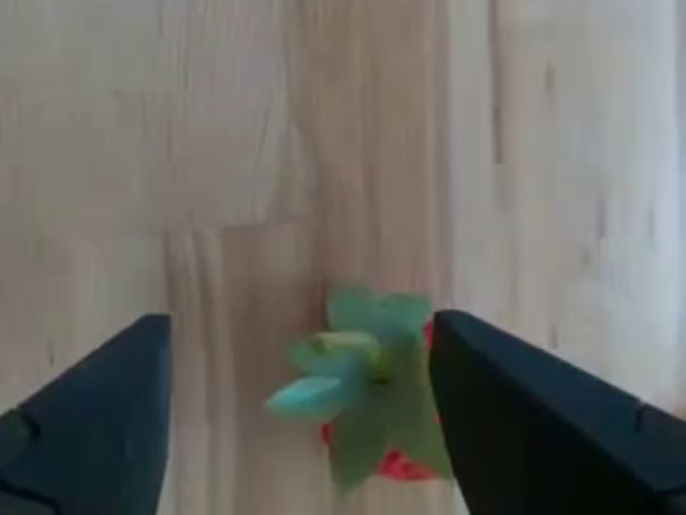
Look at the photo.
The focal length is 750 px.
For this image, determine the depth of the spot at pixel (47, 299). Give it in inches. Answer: About 5.2 inches.
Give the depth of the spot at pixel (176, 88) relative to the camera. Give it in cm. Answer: About 13.4 centimetres.
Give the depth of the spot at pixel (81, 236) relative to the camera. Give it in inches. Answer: About 5.2 inches.
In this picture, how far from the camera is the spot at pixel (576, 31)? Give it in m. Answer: About 0.163 metres.
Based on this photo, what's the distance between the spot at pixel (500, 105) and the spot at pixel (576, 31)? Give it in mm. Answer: About 24 millimetres.
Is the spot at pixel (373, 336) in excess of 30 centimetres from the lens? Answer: No.
